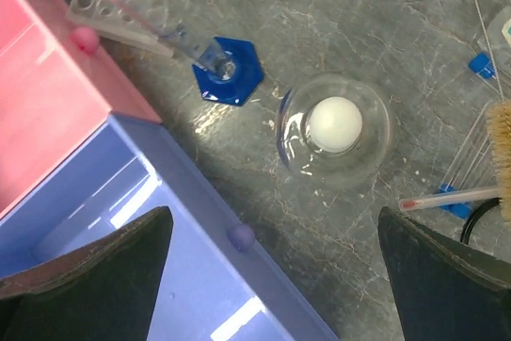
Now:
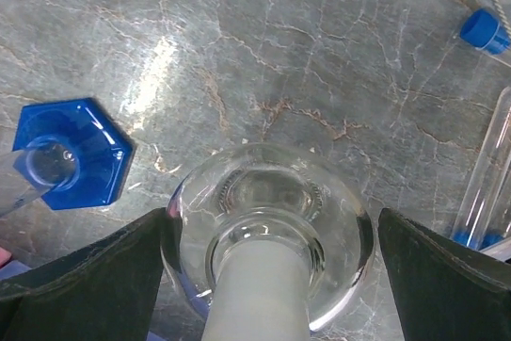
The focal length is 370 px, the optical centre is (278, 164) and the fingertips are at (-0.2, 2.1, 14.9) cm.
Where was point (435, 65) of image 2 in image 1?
[451, 78]
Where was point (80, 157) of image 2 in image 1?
[238, 70]
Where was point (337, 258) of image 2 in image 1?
[373, 142]
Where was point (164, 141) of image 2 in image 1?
[283, 79]
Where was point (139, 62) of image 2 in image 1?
[286, 32]
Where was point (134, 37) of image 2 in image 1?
[288, 19]
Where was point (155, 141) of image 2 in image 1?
[278, 78]
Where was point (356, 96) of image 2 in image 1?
[401, 84]
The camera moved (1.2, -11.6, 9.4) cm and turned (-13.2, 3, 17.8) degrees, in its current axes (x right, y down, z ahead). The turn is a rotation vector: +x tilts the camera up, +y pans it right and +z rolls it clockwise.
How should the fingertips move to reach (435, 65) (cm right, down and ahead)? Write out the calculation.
Match in image 1: (451, 78)
Lens distortion: small
Without the rotation = (451, 78) rotated by (13.2, -3, -17.8) degrees = (394, -66)
Parallax in y = -66 - 65 = -131 px
Pixels from centre = -66 - 164 = -230 px
Depth = (focal length * move down - pixels from centre * move ahead) / parallax = (370 * (-11.6) - (-230) * 9.4) / (-131) = (-4292 - (-2162)) / (-131) = -2130 / (-131) = 16.3 cm
Right of the camera = (x - centre x) * depth / focal length = (435 - 278) * 16.3 / 370 = 6.9 cm
Down from the camera = (y - centre y) * depth / focal length = (65 - 164) * 16.3 / 370 = -4.4 cm
Offset = (right, down, depth) - fingertips = (6.9, -4.4, 16.3) - (-0.2, 2.1, 14.9) = (7.1, -6.5, 1.4) cm
Between the fingers? no
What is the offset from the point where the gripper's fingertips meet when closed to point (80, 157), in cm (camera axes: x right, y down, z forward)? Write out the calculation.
Match in image 1: (238, 70)
Lens distortion: small
Without the rotation = (238, 70) rotated by (13.2, -3, -17.8) degrees = (171, -6)
Parallax in y = -6 - 157 = -163 px
Pixels from centre = -6 - 164 = -170 px
Depth = (focal length * move down - pixels from centre * move ahead) / parallax = (370 * (-11.6) - (-170) * 9.4) / (-163) = (-4292 - (-1598)) / (-163) = -2694 / (-163) = 16.5 cm
Right of the camera = (x - centre x) * depth / focal length = (80 - 278) * 16.5 / 370 = -8.8 cm
Down from the camera = (y - centre y) * depth / focal length = (157 - 164) * 16.5 / 370 = -0.3 cm
Offset = (right, down, depth) - fingertips = (-8.8, -0.3, 16.5) - (-0.2, 2.1, 14.9) = (-8.6, -2.4, 1.6) cm
Between the fingers? no
